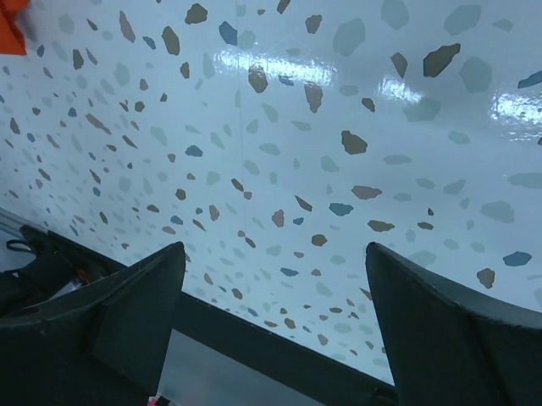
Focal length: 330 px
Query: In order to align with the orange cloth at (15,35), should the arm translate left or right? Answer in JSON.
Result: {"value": "left"}
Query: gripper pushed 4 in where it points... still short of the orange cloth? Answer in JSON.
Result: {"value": true}
